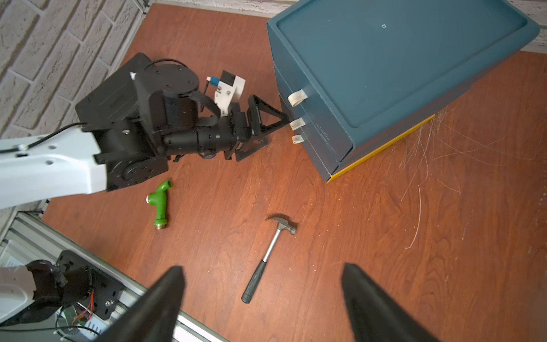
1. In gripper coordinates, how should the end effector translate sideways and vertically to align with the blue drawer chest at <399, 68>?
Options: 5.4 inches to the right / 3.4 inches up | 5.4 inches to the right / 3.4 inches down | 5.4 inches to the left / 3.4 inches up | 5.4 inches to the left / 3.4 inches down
5.4 inches to the right / 3.4 inches up
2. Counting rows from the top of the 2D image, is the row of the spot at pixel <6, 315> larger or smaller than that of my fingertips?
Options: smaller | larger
larger
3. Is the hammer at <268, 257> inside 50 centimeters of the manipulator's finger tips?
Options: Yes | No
Yes
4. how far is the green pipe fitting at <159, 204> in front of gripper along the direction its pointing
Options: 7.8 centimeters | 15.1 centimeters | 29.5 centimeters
29.5 centimeters
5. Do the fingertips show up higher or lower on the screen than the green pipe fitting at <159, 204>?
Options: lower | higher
lower
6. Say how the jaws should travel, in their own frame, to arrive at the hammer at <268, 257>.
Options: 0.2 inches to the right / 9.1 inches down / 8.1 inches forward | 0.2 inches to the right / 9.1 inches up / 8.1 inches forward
0.2 inches to the right / 9.1 inches down / 8.1 inches forward
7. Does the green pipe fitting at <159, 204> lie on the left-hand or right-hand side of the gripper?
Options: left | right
left
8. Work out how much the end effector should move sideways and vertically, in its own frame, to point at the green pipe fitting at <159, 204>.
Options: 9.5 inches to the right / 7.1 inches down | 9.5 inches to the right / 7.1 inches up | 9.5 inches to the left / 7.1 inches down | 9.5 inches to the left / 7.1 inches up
9.5 inches to the left / 7.1 inches down
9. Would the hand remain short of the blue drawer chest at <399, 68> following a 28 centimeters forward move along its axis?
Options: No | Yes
No
